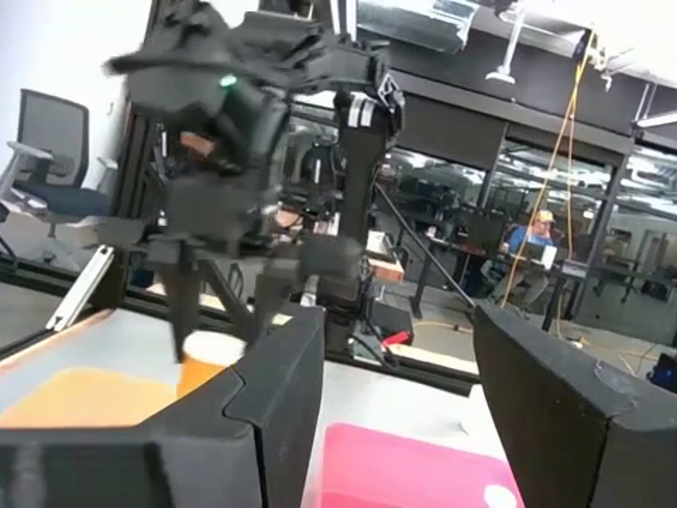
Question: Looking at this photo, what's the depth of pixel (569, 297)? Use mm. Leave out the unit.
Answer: 4416

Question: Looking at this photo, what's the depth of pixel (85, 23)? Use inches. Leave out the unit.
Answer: 125.6

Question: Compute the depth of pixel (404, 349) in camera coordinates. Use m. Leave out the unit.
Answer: 0.832

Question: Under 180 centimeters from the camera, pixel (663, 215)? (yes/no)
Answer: No

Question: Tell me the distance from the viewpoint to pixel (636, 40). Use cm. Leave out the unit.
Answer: 360.6

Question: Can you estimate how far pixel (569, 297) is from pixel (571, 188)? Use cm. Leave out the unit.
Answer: 107.5

